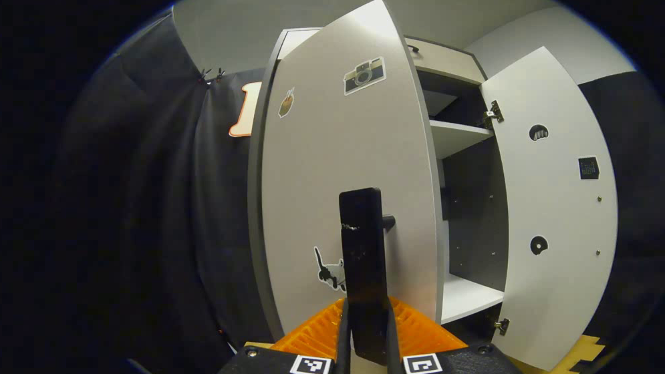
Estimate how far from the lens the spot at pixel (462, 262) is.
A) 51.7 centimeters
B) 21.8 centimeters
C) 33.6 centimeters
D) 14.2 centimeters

A

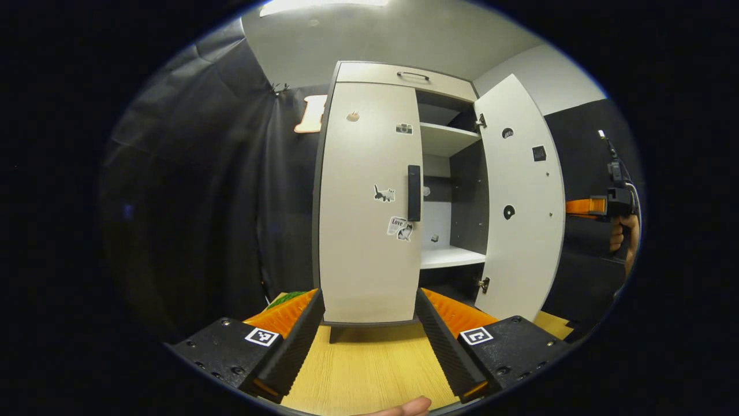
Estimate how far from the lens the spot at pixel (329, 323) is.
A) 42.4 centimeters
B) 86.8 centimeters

A

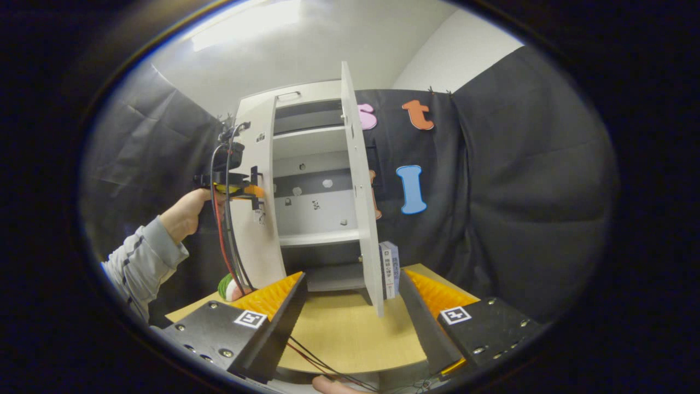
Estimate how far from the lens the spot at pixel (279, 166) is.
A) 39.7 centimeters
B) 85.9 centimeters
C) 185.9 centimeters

B

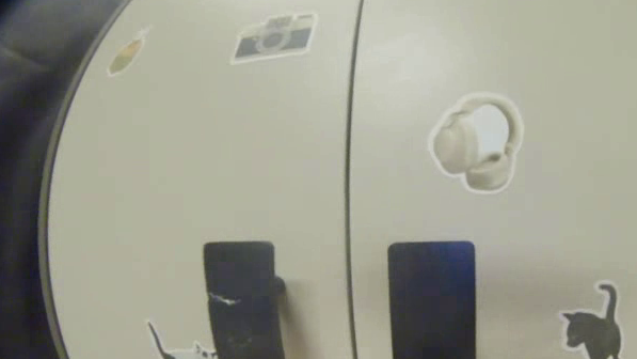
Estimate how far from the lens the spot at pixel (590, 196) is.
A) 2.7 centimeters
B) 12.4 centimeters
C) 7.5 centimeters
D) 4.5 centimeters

B

